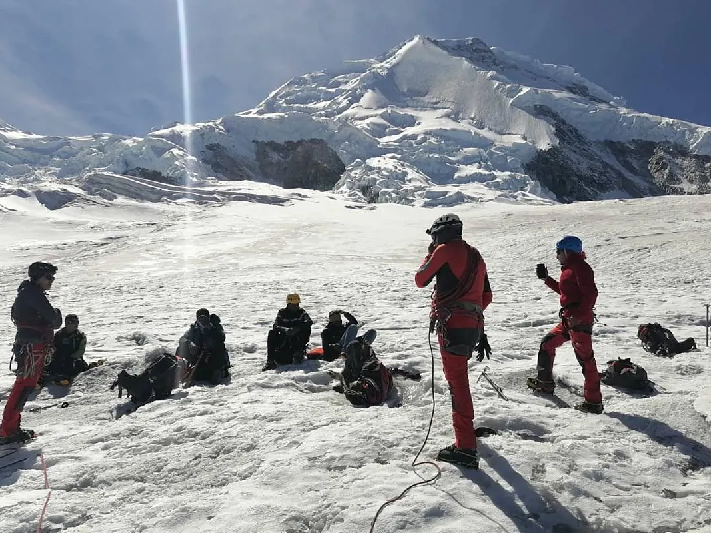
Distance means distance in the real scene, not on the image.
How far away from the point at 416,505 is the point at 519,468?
110 cm

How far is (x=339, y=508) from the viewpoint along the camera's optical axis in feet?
11.1

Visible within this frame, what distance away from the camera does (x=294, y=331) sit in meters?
7.53

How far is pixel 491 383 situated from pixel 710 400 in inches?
95.5

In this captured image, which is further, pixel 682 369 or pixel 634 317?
pixel 634 317

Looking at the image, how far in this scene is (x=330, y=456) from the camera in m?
4.04

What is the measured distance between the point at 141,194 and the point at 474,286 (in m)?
63.4

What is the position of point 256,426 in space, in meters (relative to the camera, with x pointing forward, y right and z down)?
(4.76, -1.06, 1.70)

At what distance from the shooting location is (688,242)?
18.9 meters

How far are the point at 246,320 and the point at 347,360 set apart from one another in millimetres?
5889

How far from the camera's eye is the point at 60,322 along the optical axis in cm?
543

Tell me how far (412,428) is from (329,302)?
9.26 metres

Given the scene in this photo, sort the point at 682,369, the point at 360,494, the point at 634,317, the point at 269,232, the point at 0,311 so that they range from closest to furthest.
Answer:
1. the point at 360,494
2. the point at 682,369
3. the point at 634,317
4. the point at 0,311
5. the point at 269,232

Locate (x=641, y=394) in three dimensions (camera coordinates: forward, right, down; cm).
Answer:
(555, 361, 162)

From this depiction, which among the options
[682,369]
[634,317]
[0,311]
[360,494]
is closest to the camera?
[360,494]

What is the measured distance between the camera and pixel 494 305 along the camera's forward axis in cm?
1230

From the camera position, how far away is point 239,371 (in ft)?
24.3

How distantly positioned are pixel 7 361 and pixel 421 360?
7.72 m

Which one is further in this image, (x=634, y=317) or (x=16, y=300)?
(x=634, y=317)

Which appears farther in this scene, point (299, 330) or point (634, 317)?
point (634, 317)

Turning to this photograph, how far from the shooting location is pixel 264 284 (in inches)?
687

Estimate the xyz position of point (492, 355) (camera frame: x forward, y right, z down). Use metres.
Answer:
(7.48, 2.31, 1.51)

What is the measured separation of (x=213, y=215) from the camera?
45.0 meters
